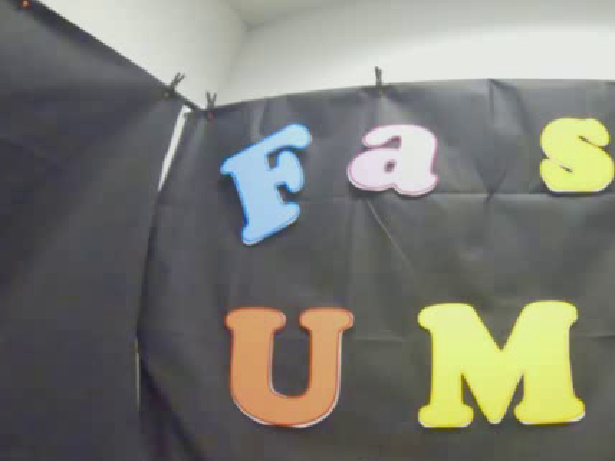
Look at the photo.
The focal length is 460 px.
(1) Checking: how far is the spot at 575,194 from my camera right now? In cm, please.
Solution: Approx. 97 cm
(2) Checking: how far is the spot at 161,155 from my camera right now? In cm, please.
Solution: Approx. 127 cm
(3) Measure how far the spot at 469,272 and the spot at 563,354 are from each other. In cm, please.
Solution: Approx. 30 cm
(4) How far is the spot at 575,194 from the spot at 604,364? In cm, please.
Solution: Approx. 47 cm
(5) Looking at this photo, what's the depth of the spot at 345,173? In cm, please.
Solution: Approx. 121 cm
(6) Of the spot at 604,364 and the spot at 469,272, is the latter farther from the camera? (Y/N)
Solution: Y
(7) Going by depth from the camera, is the spot at 247,339 the nearer one relative to the spot at 563,354? (Y/N)
Solution: N
